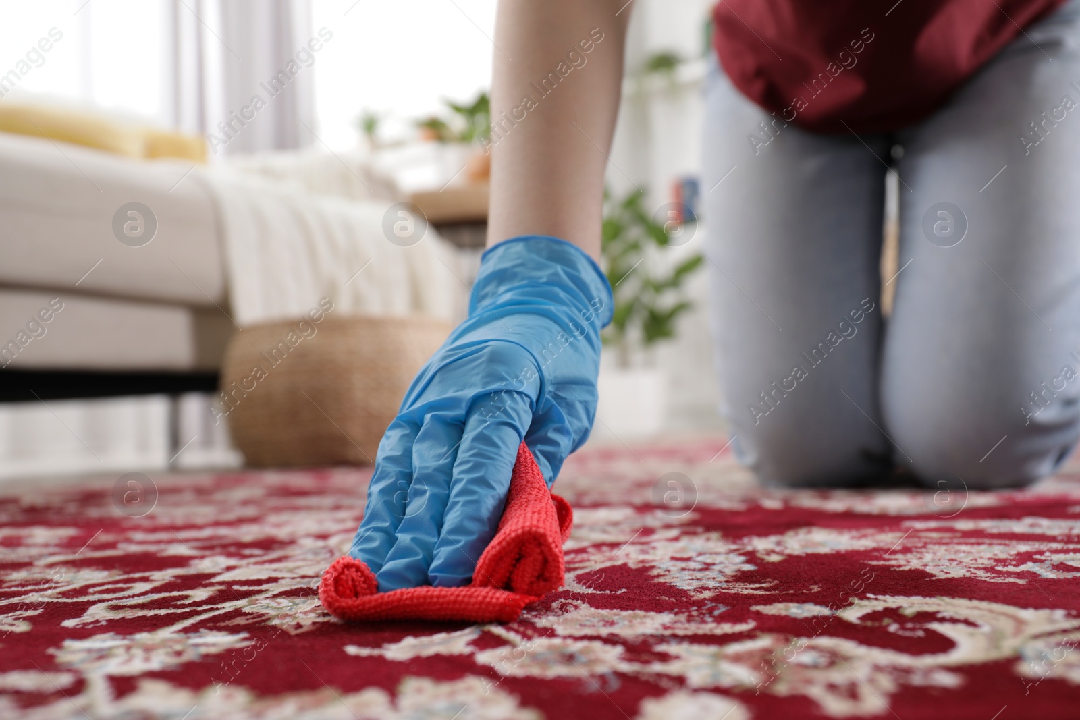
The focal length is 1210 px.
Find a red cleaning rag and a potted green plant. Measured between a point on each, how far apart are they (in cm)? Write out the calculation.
Red cleaning rag: pixel (496, 568), depth ~ 63.4 cm
Potted green plant: pixel (638, 313), depth ~ 264.3 cm
Offset across the image ~ 31.9 cm
Depth offset = 264.3 - 63.4 = 200.9 cm
Total distance = sqrt(offset across the image**2 + depth offset**2) = sqrt(31.9**2 + 200.9**2) = 203.4 cm
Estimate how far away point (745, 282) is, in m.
1.14
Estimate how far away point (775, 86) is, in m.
1.08
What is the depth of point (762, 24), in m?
1.05
